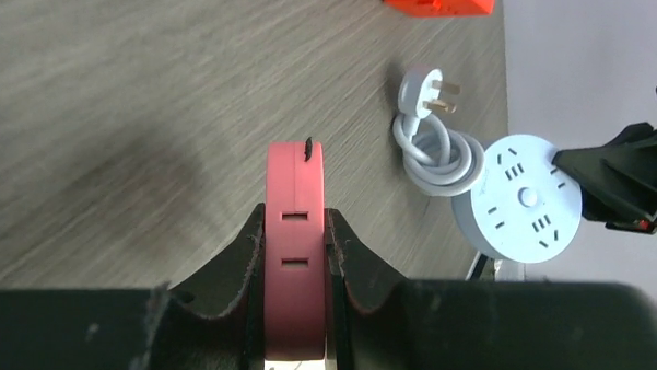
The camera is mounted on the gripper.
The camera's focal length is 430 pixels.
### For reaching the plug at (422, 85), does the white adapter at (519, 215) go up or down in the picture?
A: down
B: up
B

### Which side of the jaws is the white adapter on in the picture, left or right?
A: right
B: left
A

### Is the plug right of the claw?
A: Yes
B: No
A

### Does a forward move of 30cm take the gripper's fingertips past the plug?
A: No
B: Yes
B

